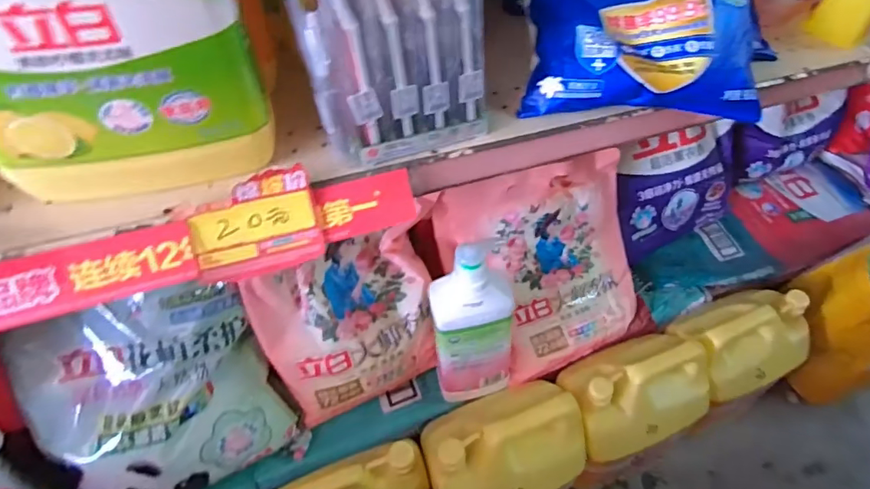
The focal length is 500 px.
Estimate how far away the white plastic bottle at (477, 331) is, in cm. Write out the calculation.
Edges: (463, 245), (482, 396)
Real size ~ 18.7 cm
Size in pixels = sqrt((482 - 463)**2 + (396 - 245)**2) = 152 px
Depth = focal length * real size / size in pixels = 500 * 18.7 / 152 = 61.5 cm
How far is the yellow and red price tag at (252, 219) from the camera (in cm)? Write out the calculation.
Edges: (189, 241), (315, 207)
Real size ~ 10.2 cm
Size in pixels = sqrt((315 - 189)**2 + (241 - 207)**2) = 131 px
Depth = focal length * real size / size in pixels = 500 * 10.2 / 131 = 38.9 cm
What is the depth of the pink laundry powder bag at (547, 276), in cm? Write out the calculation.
Edges: (519, 170), (569, 364)
Real size ~ 29.1 cm
Size in pixels = sqrt((569 - 519)**2 + (364 - 170)**2) = 200 px
Depth = focal length * real size / size in pixels = 500 * 29.1 / 200 = 72.8 cm
